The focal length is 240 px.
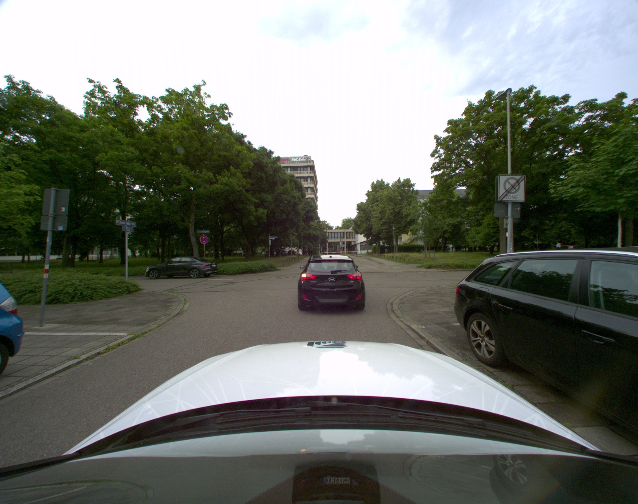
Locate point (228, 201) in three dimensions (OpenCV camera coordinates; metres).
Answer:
(-10.32, -5.26, 25.82)

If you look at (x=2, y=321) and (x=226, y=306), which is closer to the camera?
(x=2, y=321)

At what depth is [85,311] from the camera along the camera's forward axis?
6655 millimetres

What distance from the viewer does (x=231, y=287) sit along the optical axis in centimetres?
1077

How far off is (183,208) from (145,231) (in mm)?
3821

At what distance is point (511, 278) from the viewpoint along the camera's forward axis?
2.86m

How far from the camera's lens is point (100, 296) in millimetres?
8442

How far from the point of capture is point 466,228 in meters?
33.6

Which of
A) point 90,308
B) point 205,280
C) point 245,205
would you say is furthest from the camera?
point 245,205

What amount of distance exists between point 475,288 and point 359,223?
136 ft

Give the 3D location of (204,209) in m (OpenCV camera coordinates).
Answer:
(-9.71, -3.31, 19.56)

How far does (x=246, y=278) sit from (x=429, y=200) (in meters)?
17.2

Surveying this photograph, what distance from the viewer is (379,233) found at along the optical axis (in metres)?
42.9

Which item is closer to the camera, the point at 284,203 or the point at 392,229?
the point at 284,203

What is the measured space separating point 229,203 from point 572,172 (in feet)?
86.5

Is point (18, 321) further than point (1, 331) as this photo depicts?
Yes

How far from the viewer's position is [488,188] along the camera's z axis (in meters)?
21.2

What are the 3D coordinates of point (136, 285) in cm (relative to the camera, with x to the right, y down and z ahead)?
(-799, 148, 1019)

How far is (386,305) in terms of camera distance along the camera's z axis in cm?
696

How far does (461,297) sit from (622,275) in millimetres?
1597

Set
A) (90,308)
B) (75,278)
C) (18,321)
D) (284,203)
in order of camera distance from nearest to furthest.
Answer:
(18,321), (90,308), (75,278), (284,203)

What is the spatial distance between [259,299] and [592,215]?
37.0 metres

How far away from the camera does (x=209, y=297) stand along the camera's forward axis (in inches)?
346
